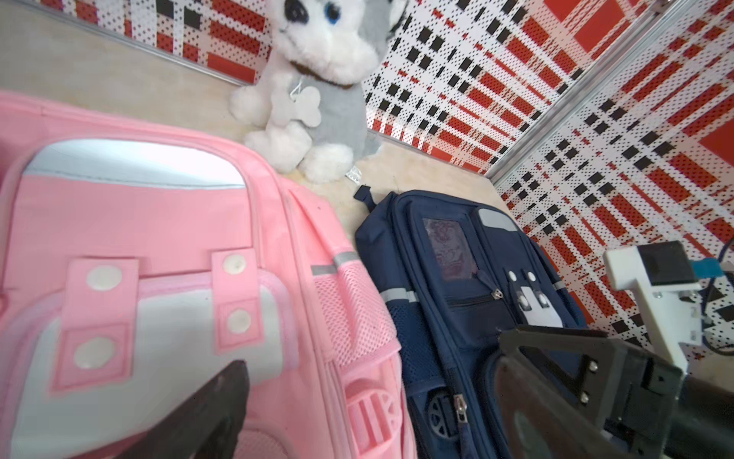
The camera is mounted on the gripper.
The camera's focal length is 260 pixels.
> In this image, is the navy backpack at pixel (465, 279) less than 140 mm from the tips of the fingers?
nope
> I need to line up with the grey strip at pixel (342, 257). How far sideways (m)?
left 0.022 m
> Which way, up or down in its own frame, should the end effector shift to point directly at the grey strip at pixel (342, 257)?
down
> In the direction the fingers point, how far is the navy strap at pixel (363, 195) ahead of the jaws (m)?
0.260 m
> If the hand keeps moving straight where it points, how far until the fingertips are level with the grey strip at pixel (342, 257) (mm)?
126 mm
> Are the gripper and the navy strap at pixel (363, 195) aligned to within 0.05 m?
yep
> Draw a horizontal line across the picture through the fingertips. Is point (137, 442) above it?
nope
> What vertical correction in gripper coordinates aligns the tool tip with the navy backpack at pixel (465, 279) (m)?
down 0.106 m
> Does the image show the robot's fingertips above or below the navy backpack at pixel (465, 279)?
below
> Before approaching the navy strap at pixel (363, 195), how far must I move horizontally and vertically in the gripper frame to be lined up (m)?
left 0.006 m / down 0.031 m
